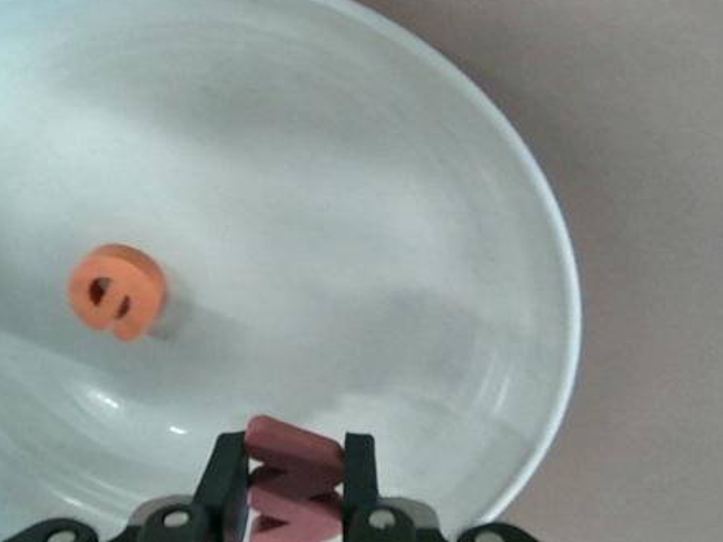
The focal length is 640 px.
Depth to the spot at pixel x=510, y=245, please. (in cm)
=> 16.9 centimeters.
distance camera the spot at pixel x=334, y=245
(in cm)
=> 17.7 centimeters.
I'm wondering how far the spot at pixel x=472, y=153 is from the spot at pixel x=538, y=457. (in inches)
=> 3.5 inches.
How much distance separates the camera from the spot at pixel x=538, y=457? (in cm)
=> 18.2 centimeters.
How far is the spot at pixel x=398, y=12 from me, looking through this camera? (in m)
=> 0.154 meters.
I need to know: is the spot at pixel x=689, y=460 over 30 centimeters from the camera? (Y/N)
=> N.
